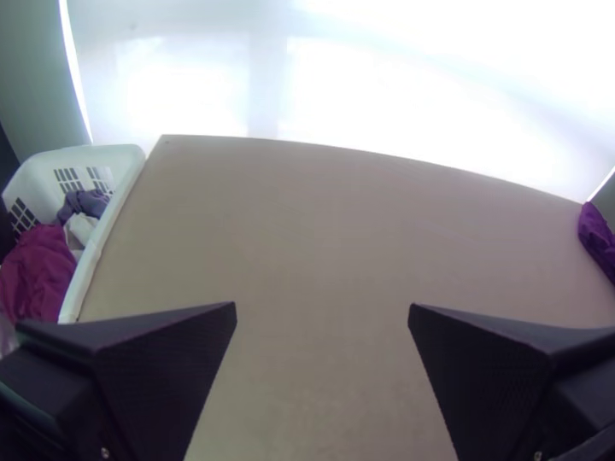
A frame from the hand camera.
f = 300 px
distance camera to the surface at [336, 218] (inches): 17
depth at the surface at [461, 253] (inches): 17
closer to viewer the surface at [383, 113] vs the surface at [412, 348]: surface at [412, 348]
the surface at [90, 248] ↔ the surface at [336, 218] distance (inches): 14
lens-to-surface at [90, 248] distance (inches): 13
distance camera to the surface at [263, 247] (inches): 15
